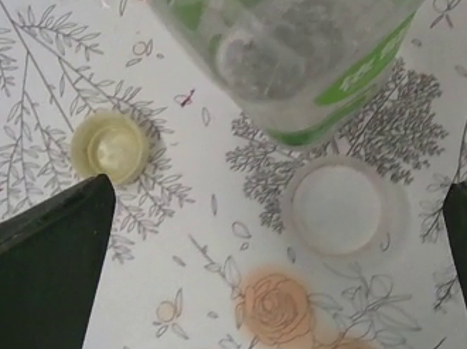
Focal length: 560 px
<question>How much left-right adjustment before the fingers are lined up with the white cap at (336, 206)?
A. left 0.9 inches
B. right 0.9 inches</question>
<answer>B</answer>
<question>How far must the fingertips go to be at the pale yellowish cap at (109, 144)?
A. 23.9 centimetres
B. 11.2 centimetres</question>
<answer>B</answer>
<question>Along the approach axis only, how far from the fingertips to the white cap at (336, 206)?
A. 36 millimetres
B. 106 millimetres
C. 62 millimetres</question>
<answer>A</answer>
